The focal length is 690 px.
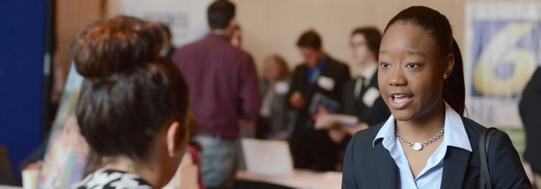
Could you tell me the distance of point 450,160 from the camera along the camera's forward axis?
1343 millimetres

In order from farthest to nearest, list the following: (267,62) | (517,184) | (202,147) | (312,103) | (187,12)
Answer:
1. (267,62)
2. (187,12)
3. (312,103)
4. (202,147)
5. (517,184)

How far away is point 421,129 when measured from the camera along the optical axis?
1393 mm

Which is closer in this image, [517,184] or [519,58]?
[517,184]

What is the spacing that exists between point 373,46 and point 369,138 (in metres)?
2.86

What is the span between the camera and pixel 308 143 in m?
5.99

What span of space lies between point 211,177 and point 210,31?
94 centimetres

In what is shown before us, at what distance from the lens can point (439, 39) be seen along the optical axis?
4.42 feet

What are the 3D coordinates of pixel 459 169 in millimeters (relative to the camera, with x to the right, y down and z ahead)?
(364, 144, 1326)

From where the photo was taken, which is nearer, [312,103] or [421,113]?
[421,113]

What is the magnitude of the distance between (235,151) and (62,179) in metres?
2.00

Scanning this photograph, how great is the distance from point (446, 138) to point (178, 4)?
614 cm

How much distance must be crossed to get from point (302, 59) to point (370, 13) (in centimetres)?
112

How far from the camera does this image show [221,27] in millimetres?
4371

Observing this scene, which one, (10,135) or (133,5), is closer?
(10,135)

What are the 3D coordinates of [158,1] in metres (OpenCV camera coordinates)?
(-1.18, -0.98, 7.25)

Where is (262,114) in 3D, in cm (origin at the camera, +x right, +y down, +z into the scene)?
(-9, 23, 799)

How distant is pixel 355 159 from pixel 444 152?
19cm

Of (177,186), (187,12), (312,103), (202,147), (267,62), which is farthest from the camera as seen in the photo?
(267,62)

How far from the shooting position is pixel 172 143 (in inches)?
51.3

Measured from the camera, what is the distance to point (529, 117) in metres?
3.02

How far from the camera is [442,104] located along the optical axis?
1.40 meters

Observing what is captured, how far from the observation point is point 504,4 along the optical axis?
245 inches
